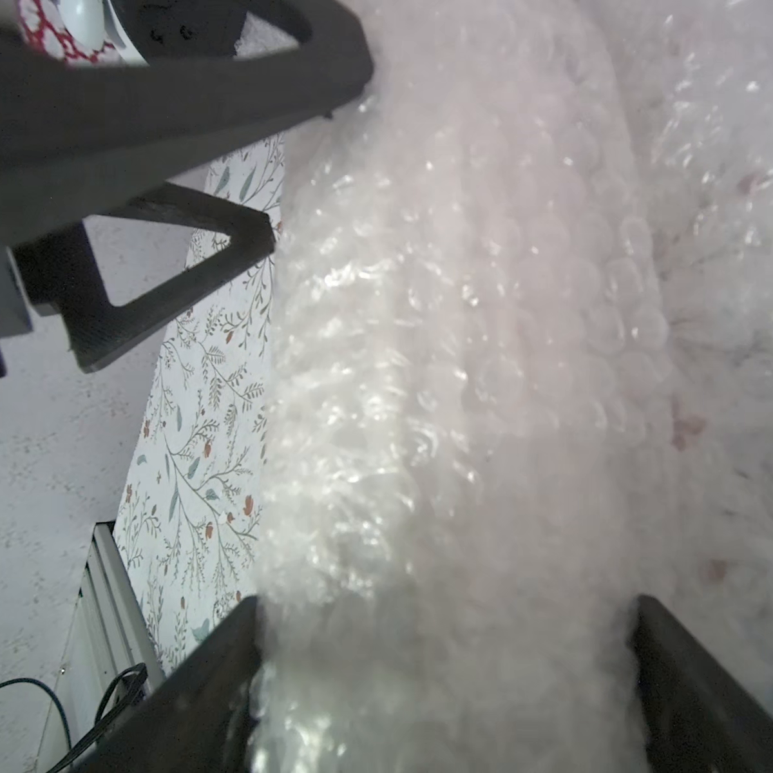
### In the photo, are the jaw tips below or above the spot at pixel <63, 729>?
above

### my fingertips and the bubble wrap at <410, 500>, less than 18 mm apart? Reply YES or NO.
NO

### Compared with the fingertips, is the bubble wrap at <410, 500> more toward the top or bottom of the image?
top

